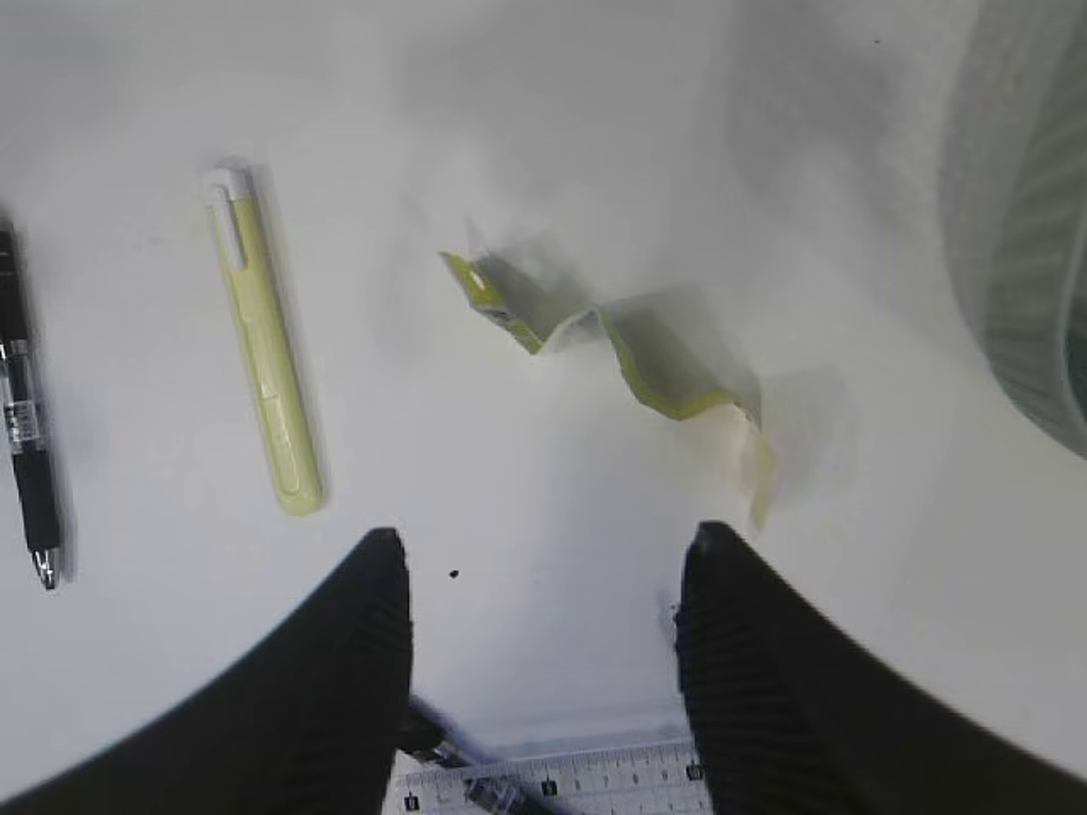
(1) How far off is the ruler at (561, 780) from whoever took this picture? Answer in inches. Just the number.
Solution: 11.3
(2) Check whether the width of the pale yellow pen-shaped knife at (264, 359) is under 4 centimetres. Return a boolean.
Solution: true
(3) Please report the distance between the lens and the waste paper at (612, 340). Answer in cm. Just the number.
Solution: 28.1
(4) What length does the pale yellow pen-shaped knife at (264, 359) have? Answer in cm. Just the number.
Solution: 13.1
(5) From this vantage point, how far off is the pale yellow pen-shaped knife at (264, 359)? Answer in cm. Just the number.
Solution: 30.8
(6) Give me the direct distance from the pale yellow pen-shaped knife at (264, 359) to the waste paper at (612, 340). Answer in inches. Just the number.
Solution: 5.1
